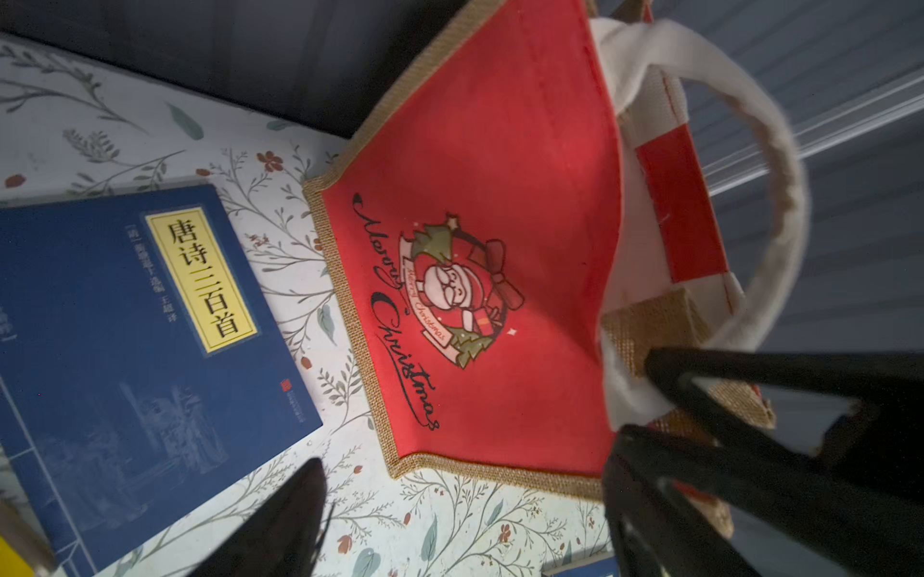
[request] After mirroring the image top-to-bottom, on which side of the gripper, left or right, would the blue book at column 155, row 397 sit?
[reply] Left
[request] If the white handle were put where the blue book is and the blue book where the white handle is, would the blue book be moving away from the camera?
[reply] No
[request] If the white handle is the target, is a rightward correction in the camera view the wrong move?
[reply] No
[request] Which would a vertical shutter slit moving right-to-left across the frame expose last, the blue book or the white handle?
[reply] The blue book
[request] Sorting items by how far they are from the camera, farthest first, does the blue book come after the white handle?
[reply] No
